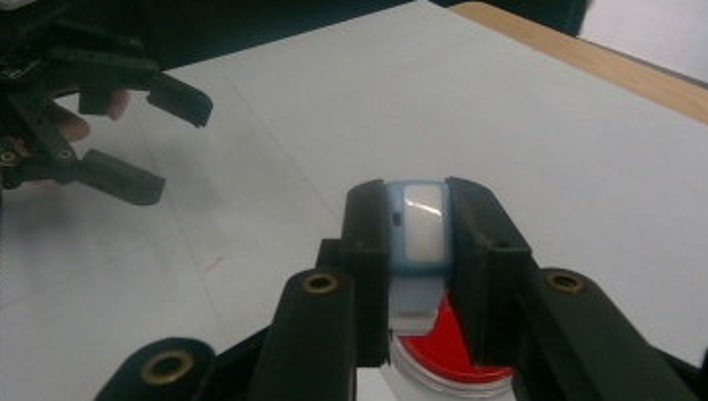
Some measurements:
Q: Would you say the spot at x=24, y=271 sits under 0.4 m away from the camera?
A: yes
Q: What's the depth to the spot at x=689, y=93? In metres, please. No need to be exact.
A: Depth: 0.40 m.
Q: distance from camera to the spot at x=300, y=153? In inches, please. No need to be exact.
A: Roughly 14 in.
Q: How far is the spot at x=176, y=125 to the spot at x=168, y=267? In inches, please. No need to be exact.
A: About 6 in.
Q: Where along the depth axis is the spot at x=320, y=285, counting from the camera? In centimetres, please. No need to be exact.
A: Looks like 7 cm.
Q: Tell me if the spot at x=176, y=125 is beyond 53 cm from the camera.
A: no
